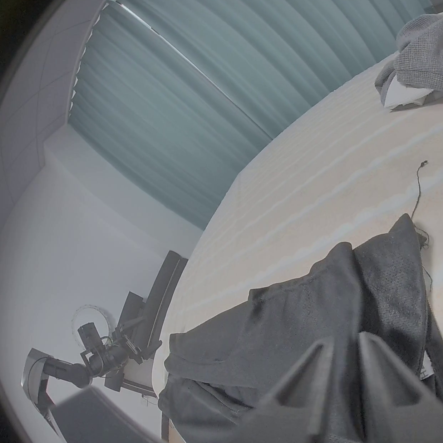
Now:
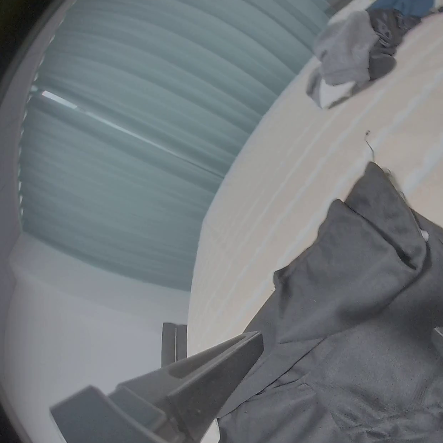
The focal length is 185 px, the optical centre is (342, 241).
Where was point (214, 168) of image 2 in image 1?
[266, 128]
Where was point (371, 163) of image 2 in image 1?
[407, 218]
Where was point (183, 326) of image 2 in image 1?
[184, 262]
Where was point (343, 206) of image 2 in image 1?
[349, 256]
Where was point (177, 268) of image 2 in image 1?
[201, 207]
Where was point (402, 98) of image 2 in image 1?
out of view
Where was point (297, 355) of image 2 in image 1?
[243, 380]
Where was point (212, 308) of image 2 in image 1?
[205, 269]
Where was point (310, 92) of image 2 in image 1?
[378, 85]
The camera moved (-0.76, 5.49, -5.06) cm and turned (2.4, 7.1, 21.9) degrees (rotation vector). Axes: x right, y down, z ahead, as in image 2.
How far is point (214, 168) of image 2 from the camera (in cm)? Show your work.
Same point in image 1: (266, 128)
Lens distortion: too large to triangulate
Depth by eye ~ 126.0 cm
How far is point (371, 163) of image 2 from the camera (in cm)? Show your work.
Same point in image 1: (407, 218)
Lens distortion: small
With the camera's turn undone = (407, 218) rotated by (-2.4, -7.1, -21.9) degrees = (371, 209)
Parallax in y = 209 - 163 = 46 px
Pixels from centre = 209 - 241 = -32 px
Depth = (focal length * move down - pixels from centre * move ahead) / parallax = (185 * 5.49 - (-32) * (-5.06)) / 46 = (1015.65 - 161.92) / 46 = 853.73 / 46 = 18.6 cm
